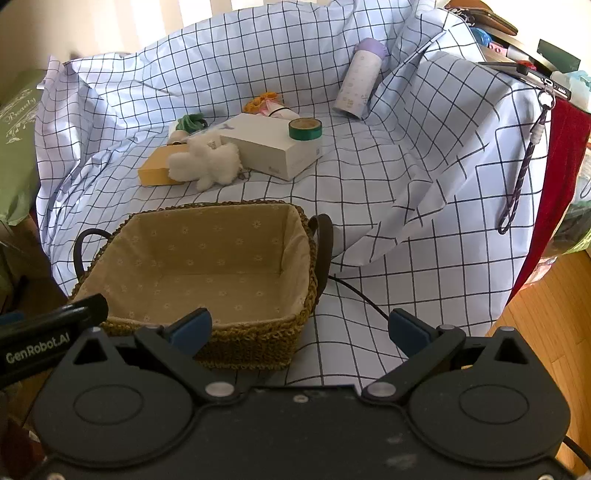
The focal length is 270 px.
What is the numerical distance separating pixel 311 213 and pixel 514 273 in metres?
0.278

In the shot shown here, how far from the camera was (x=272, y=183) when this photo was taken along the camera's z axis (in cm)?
37.5

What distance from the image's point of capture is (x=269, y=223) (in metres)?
0.329

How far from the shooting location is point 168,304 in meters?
0.309

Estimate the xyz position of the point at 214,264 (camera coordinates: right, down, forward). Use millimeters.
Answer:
(-114, 27, 346)

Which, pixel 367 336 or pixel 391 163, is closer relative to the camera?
pixel 367 336

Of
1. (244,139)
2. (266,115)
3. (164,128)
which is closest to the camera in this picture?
(244,139)

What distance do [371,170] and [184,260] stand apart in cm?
28.8

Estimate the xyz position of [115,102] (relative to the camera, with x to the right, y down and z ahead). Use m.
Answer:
(-0.454, -0.341, 0.492)

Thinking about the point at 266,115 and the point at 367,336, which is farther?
the point at 266,115

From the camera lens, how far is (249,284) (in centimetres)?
33.8

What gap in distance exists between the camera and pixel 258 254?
1.130 ft

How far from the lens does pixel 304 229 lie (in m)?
0.285

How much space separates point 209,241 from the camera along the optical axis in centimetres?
33.5

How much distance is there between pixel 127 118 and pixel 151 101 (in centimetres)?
8.1

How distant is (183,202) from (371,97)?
0.411 m

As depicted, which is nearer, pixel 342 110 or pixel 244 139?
pixel 244 139

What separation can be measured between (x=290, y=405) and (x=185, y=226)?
1.033 ft

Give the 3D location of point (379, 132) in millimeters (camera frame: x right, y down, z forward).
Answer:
(138, -200, 459)

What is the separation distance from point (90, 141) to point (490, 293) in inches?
32.86

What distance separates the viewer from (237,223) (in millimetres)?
328

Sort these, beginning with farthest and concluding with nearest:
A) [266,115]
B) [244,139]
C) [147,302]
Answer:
1. [266,115]
2. [244,139]
3. [147,302]

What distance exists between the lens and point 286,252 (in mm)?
316
